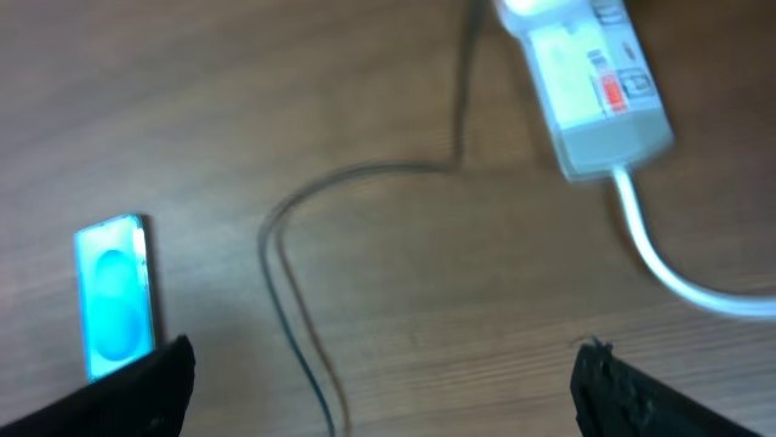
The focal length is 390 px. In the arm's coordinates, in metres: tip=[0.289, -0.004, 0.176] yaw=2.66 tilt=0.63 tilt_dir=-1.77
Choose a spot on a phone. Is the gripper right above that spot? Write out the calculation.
Phone: at (112, 256)
Spot straight below the gripper: (439, 313)
Error right in the image ≈ -0.280 m
Error up in the image ≈ 0.043 m
Image right, in the arm's axes = (cos(yaw), sin(yaw)) = (cos(2.66), sin(2.66)) = (-0.886, 0.463)
Image up, in the arm's axes = (-sin(yaw), cos(yaw)) = (-0.463, -0.886)
Move = error right × image right + error up × image up = -0.280 × (-0.886, 0.463) + 0.043 × (-0.463, -0.886) = (0.228, -0.168) m
Goal = tip + move = (0.289, -0.004) + (0.228, -0.168) = (0.517, -0.172) m
Distance to move = √(0.228² + (-0.168)²) = 0.283 m
Lined up (within 0.02 m)? 0.283 ≥ 0.02, so no
